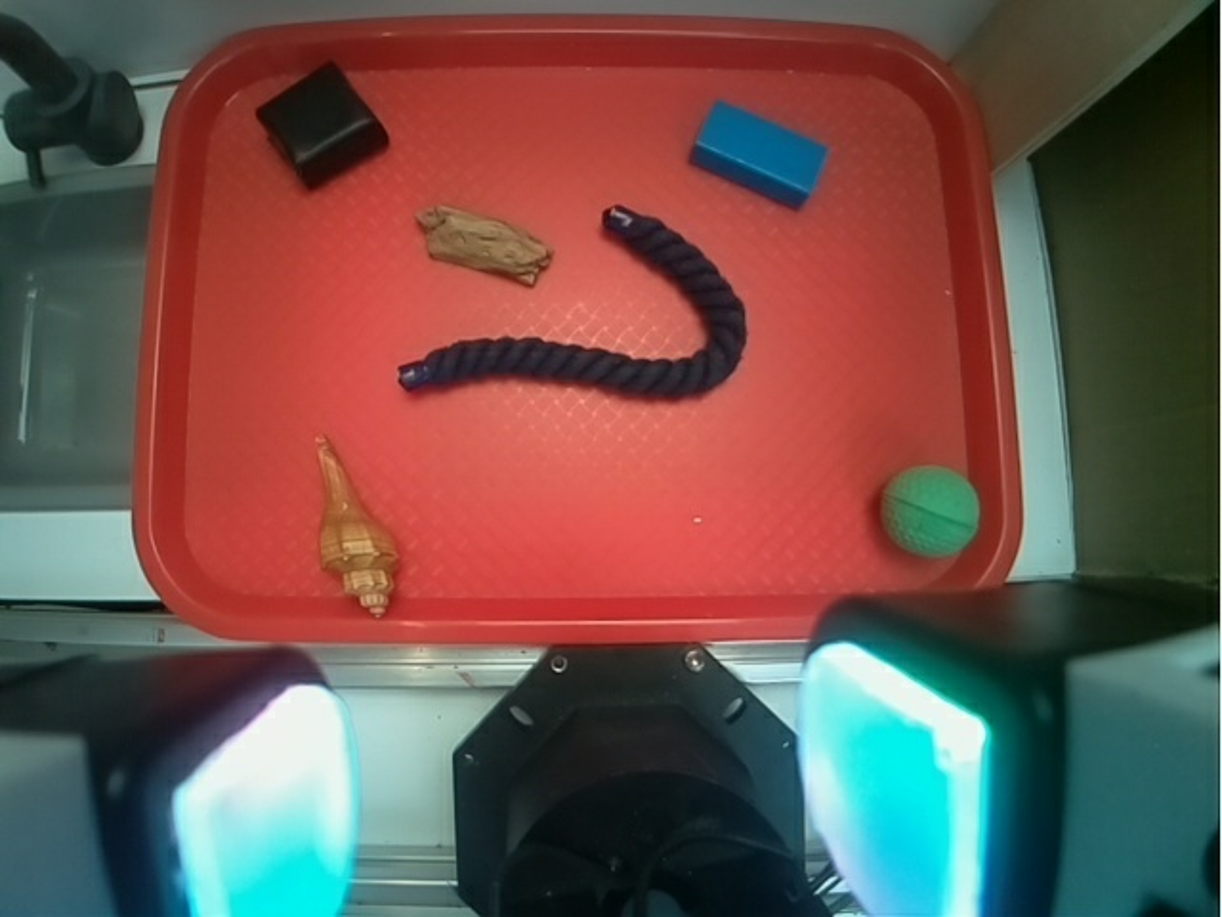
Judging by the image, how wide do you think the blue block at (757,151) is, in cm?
Close to 3.5 centimeters.
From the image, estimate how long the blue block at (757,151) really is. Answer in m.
I'd guess 0.062 meters.
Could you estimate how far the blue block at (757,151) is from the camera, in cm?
That's 30.2 centimeters.
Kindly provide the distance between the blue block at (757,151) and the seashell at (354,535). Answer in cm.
Estimated: 26.4 centimeters.
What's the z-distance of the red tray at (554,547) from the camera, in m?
It's 0.296 meters away.
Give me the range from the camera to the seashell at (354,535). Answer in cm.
About 27.7 centimeters from the camera.
